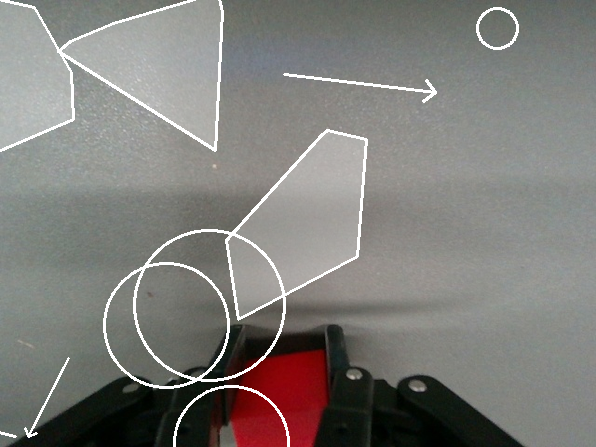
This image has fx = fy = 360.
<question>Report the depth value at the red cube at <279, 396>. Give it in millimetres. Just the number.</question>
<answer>130</answer>
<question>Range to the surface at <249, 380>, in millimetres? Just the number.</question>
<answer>138</answer>
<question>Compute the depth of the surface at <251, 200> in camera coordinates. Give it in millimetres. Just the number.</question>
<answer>138</answer>
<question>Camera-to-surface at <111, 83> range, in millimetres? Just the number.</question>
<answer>130</answer>
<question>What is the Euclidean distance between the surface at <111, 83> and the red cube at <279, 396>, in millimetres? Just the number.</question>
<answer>129</answer>
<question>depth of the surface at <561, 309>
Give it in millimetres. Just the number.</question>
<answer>149</answer>
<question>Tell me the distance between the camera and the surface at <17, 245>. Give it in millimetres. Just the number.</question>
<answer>139</answer>
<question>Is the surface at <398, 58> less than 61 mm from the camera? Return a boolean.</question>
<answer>False</answer>
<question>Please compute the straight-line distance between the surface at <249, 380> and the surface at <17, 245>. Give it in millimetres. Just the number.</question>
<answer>105</answer>
